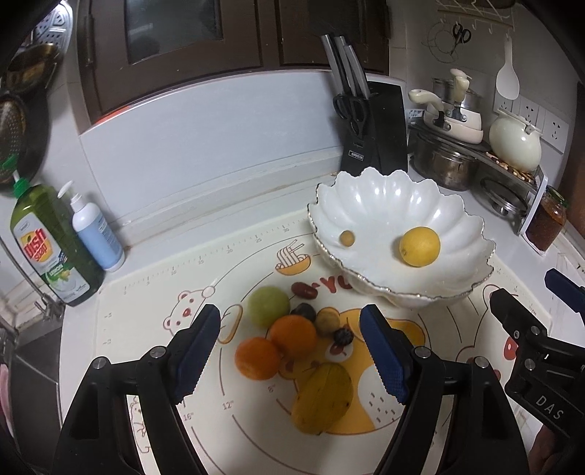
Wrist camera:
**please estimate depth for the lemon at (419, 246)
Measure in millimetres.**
254mm, roughly.

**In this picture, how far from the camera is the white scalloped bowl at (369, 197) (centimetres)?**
38.1cm from the camera.

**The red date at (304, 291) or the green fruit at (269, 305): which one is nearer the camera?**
That's the green fruit.

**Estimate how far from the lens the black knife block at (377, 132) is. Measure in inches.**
The camera is 14.4in from the black knife block at (377, 132).

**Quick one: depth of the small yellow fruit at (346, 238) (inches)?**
Roughly 12.7in.

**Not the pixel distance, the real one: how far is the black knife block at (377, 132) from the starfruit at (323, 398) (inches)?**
Roughly 17.0in.

